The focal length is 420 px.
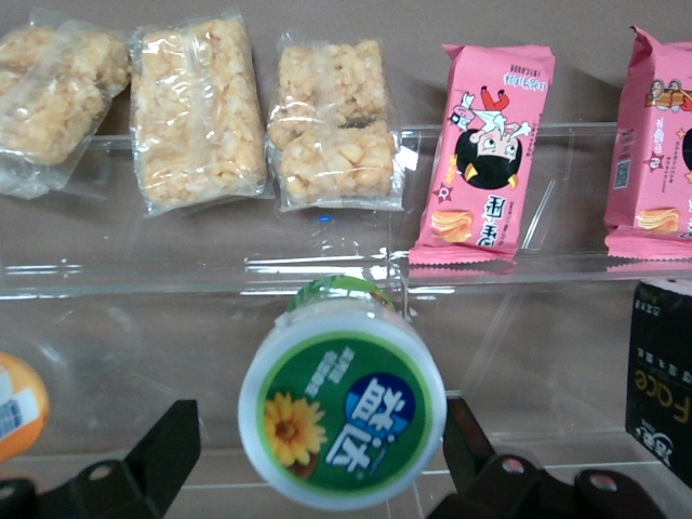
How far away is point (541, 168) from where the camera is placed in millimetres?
274

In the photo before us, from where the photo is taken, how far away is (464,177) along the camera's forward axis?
0.208 metres

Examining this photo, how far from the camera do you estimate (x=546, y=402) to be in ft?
0.942

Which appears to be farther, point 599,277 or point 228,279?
point 228,279

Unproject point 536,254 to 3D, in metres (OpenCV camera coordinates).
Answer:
(0.125, -0.004, 0.279)

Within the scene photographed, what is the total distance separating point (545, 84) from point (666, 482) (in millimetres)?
290

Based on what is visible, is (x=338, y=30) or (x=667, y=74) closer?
(x=667, y=74)

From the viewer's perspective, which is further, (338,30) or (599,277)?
(338,30)

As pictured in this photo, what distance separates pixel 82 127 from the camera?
22.5cm

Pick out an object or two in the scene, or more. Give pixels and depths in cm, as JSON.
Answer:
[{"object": "bottle", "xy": [319, 438], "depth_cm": 10.7}]

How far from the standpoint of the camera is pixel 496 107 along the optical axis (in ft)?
0.673

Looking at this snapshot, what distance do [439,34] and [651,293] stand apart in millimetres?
197

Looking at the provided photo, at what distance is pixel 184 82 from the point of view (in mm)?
233

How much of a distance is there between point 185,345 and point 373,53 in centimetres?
21.8

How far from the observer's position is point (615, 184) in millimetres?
234

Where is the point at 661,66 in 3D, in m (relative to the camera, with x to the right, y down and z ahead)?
(0.156, -0.097, 0.207)

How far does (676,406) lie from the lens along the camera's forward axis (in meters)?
0.159

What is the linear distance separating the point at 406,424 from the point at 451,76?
0.567 feet
